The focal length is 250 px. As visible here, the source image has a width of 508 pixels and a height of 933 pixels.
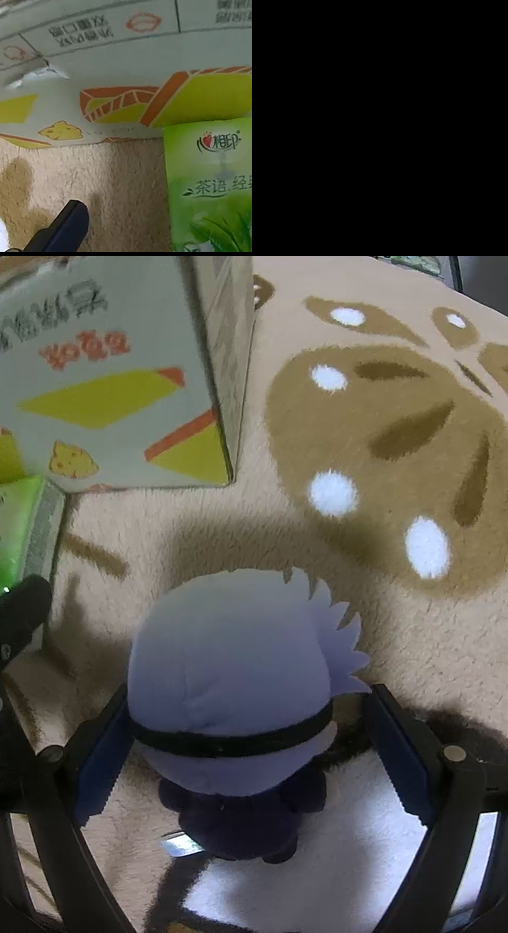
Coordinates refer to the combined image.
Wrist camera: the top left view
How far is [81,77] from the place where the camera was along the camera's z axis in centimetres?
8.2

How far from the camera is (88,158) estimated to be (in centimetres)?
15.3

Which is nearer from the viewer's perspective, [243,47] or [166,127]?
[243,47]

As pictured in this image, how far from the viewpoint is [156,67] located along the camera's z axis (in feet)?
0.25

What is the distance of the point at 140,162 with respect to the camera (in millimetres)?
141

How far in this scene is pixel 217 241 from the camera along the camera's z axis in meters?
0.09

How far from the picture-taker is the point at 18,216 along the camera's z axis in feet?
0.50

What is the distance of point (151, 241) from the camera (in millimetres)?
122

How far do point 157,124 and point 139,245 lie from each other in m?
0.07

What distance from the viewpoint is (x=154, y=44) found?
0.07m

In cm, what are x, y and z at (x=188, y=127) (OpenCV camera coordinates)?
(2.9, 0.1, 11.2)

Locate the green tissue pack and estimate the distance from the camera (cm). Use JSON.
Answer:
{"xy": [227, 200], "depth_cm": 9.3}

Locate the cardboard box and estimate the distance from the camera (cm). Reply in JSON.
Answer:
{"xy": [179, 47], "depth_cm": 6.6}

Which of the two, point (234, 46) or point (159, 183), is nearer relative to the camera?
point (234, 46)

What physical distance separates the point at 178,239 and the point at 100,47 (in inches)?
3.17

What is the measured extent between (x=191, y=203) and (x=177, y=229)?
0.01 meters

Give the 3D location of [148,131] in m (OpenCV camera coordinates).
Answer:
(0.012, 0.003, 0.131)
